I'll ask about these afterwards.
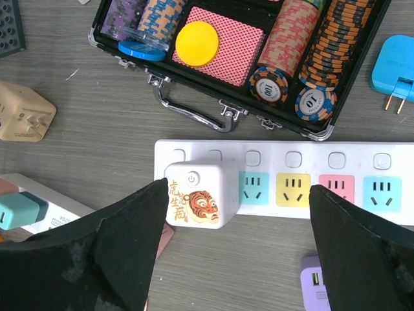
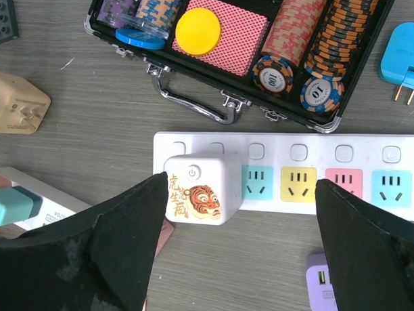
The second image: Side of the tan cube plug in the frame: left.
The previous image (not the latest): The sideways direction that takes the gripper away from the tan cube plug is right.
